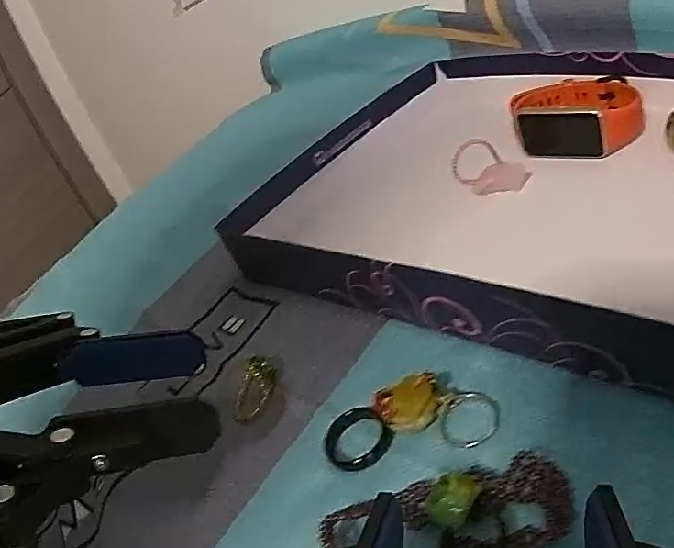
Out of the spot at pixel (445, 521) and the spot at pixel (170, 15), which is closer in?
Answer: spot at pixel (445, 521)
how far away is the spot at pixel (171, 72) from the camera in this shot
In mm, please. Digits only.
Answer: 891
Is it the case that the spot at pixel (481, 329) is closer to the camera than the spot at pixel (433, 483)? Answer yes or no.
Answer: no
depth check: the spot at pixel (624, 264) beyond the spot at pixel (76, 202)? Answer yes or no.
Answer: no
Please estimate how far the spot at pixel (624, 264) lies from the spot at pixel (170, 15). In mm, please. Digits only.
Answer: 811
